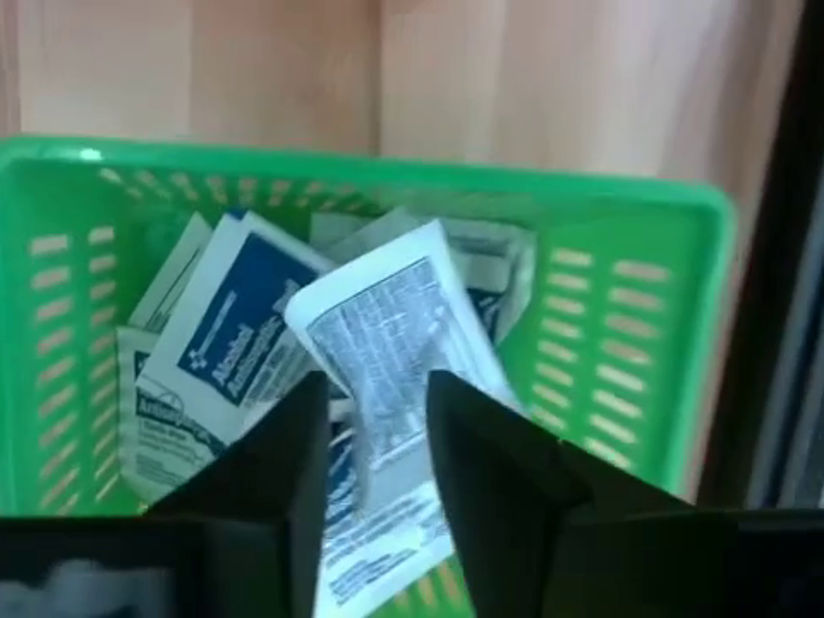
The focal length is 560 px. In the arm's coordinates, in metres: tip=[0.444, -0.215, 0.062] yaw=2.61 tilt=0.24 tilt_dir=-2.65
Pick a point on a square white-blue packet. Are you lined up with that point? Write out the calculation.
Square white-blue packet: pixel (395, 368)
Going straight down, the gripper lands at: (382, 391)
Offset right in the image ≈ 0.003 m
Offset up in the image ≈ 0.004 m
Image right, in the arm's axes = (cos(yaw), sin(yaw)) = (cos(2.61), sin(2.61)) = (-0.862, 0.507)
Image up, in the arm's axes = (-sin(yaw), cos(yaw)) = (-0.507, -0.862)
Move = offset right * image right + offset up * image up = 0.003 * (-0.862, 0.507) + 0.004 * (-0.507, -0.862) = (-0.005, -0.002) m
Target = tip + move = (0.444, -0.215) + (-0.005, -0.002) = (0.439, -0.217) m
Length of the move = sqrt((-0.005)^2 + (-0.002)^2) = 0.005 m
Lined up (within 0.02 m)? 0.005 < 0.02, so yes
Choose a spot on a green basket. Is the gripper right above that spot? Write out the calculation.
Green basket: pixel (23, 327)
Going straight down, the gripper lands at: (382, 391)
Offset right in the image ≈ -0.071 m
Offset up in the image ≈ 0.014 m
Image right, in the arm's axes = (cos(yaw), sin(yaw)) = (cos(2.61), sin(2.61)) = (-0.862, 0.507)
Image up, in the arm's axes = (-sin(yaw), cos(yaw)) = (-0.507, -0.862)
Move = offset right * image right + offset up * image up = -0.071 * (-0.862, 0.507) + 0.014 * (-0.507, -0.862) = (0.054, -0.048) m
Target = tip + move = (0.444, -0.215) + (0.054, -0.048) = (0.498, -0.263) m
Length of the move = sqrt(0.054^2 + (-0.048)^2) = 0.072 m
Lined up (within 0.02 m)? 0.072 >= 0.02, so no
